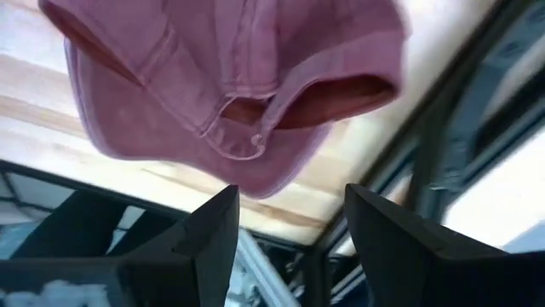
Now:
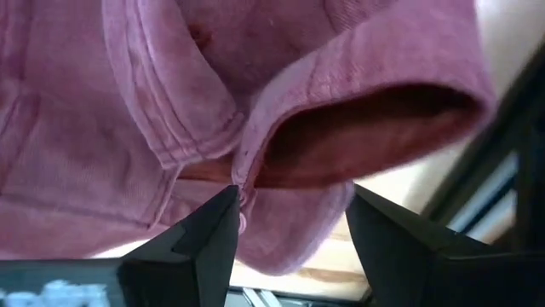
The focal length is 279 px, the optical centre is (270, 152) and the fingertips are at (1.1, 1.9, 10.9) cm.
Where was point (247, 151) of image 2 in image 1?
[280, 104]
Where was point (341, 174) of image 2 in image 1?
[328, 117]
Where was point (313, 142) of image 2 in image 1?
[316, 98]
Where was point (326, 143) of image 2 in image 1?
[323, 100]
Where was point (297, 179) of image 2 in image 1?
[301, 121]
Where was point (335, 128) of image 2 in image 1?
[330, 92]
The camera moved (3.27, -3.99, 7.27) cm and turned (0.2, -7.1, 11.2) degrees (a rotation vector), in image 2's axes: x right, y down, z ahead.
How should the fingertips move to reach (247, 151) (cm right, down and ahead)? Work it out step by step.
Same point in image 1: (280, 104)
Lens distortion: small
Corrected for the turn = (280, 104) rotated by (-0.2, 7.1, -11.2) degrees = (305, 100)
Shift in x = 305 − 247 = 58 px
Pixels from centre = 305 − 270 = 35 px
Depth = (focal length × move right − pixels from centre × move ahead) ÷ shift = (279 × 3.27 − 35 × 7.27) ÷ 58 = (912.33 − 254.45) ÷ 58 = 657.88 ÷ 58 = 11.3 cm
Right of the camera = (x − centre x) × depth ÷ focal length = (247 − 270) × 11.3 ÷ 279 = -0.9 cm
Down from the camera = (y − centre y) × depth ÷ focal length = (151 − 152) × 11.3 ÷ 279 = 0.0 cm
Offset = (right, down, depth) − fingertips = (-0.9, 0.0, 11.3) − (1.1, 1.9, 10.9) = (-2.0, -1.9, 0.4) cm
Between the fingers? maybe
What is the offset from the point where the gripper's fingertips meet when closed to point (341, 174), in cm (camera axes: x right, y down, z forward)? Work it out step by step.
Same point in image 1: (328, 117)
Lens distortion: small
Corrected for the turn = (328, 117) rotated by (-0.2, 7.1, -11.2) degrees = (357, 102)
Shift in y = 102 − 174 = -72 px
Pixels from centre = 102 − 152 = -50 px
Depth = (focal length × move down − pixels from centre × move ahead) ÷ shift = (279 × (-3.99) − (-50) × 7.27) ÷ (-72) = (-1113.21 − (-363.5)) ÷ (-72) = -749.71 ÷ (-72) = 10.4 cm
Right of the camera = (x − centre x) × depth ÷ focal length = (341 − 270) × 10.4 ÷ 279 = 2.6 cm
Down from the camera = (y − centre y) × depth ÷ focal length = (174 − 152) × 10.4 ÷ 279 = 0.8 cm
Offset = (right, down, depth) − fingertips = (2.6, 0.8, 10.4) − (1.1, 1.9, 10.9) = (1.5, -1.1, -0.5) cm
Between the fingers? maybe
